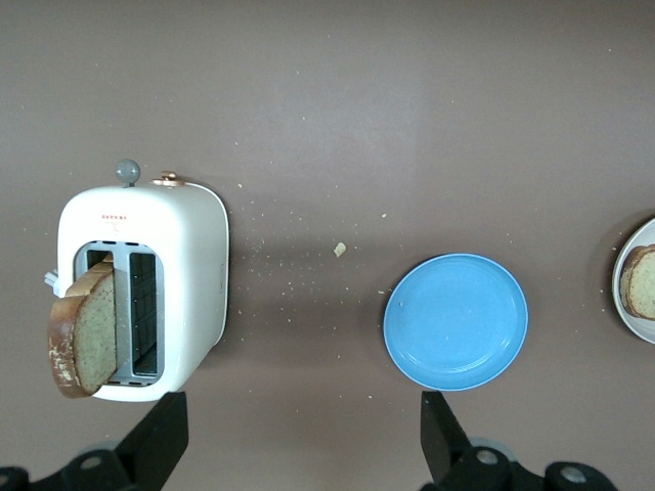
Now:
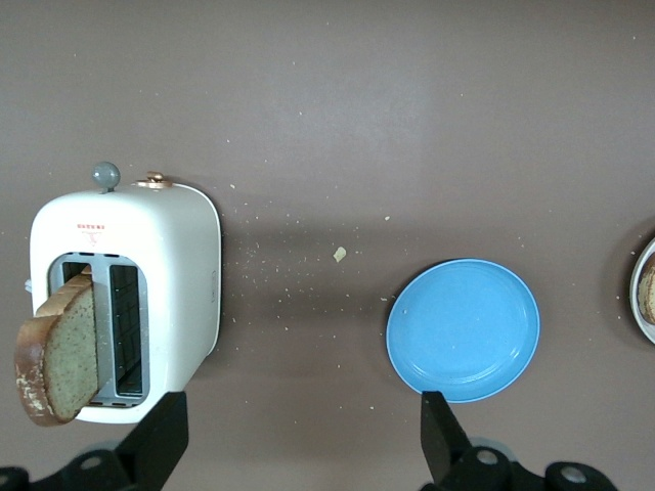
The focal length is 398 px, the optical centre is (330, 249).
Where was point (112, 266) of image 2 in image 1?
[131, 254]
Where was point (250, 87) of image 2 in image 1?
[257, 94]
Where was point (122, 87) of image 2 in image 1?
[139, 94]
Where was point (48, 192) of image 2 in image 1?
[70, 190]
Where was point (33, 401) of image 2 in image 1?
[63, 372]
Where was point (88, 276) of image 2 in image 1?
[109, 263]
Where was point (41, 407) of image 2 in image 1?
[69, 378]
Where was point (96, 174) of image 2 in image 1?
[118, 170]
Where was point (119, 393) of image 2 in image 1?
[135, 373]
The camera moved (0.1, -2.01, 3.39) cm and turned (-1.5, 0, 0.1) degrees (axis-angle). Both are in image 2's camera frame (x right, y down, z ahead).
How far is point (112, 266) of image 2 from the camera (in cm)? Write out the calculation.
In image 1: (131, 254)
Lens distortion: small
With the camera's turn undone = (131, 254) rotated by (1.5, 0, -0.1) degrees = (131, 244)
Parallax in y = 244 - 266 = -22 px
Pixels from centre = 244 - 249 = -5 px
Depth = (focal length * move down - pixels from centre * move ahead) / parallax = (398 * (-2.01) - (-5) * 3.39) / (-22) = (-799.98 - (-16.95)) / (-22) = -783.03 / (-22) = 35.6 cm
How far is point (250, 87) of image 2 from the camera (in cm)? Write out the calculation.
In image 1: (257, 94)
Lens distortion: small
With the camera's turn undone = (257, 94) rotated by (1.5, 0, -0.1) degrees = (256, 82)
Parallax in x = 256 - 250 = 6 px, too small to triangulate
Depth ≈ 46.5 cm
